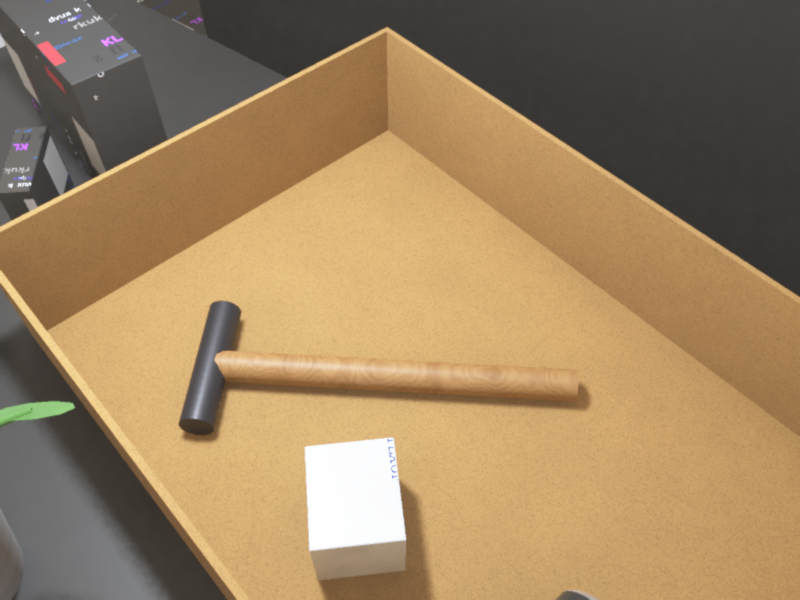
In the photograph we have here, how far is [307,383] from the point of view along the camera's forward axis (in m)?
0.60

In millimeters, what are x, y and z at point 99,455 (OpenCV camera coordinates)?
(-228, 118, 585)

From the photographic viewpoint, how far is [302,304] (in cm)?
66.9

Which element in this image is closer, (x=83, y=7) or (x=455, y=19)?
(x=83, y=7)

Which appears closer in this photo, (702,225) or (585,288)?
(585,288)

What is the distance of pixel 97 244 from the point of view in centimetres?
63.2

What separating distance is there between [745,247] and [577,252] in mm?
246

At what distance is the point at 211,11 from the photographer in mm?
1130

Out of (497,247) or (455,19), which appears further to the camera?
(455,19)

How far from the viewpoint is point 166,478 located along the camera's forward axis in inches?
22.47

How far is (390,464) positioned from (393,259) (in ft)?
0.78

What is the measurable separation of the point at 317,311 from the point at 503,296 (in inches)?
6.39

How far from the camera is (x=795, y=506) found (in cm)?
55.8

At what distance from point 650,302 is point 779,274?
0.25m

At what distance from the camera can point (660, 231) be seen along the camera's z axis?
586 millimetres

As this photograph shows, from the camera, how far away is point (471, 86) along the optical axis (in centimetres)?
66.5

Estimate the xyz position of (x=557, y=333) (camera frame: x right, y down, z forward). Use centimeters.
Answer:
(13.3, 2.8, 65.0)
